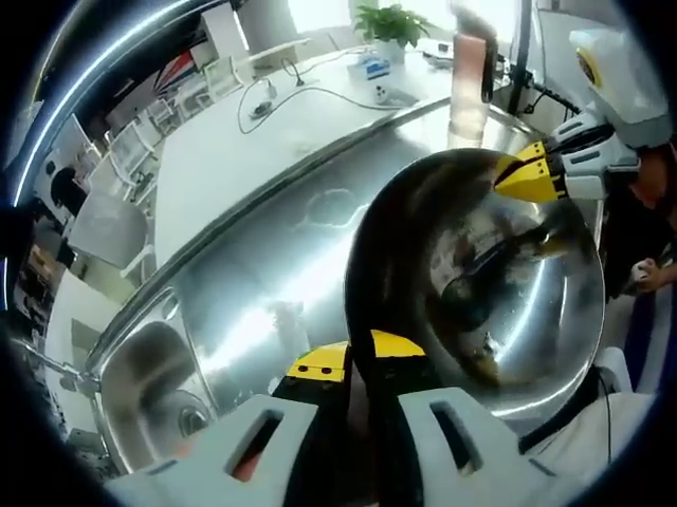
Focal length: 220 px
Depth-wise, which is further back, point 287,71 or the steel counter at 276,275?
Point 287,71, it's more distant.
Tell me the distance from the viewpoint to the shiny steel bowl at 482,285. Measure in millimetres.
146 millimetres.
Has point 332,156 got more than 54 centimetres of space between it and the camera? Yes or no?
no
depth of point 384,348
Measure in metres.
Point 384,348 sits about 0.090 metres away.
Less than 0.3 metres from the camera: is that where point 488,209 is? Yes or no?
yes
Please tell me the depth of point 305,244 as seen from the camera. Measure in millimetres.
The depth is 252 millimetres.
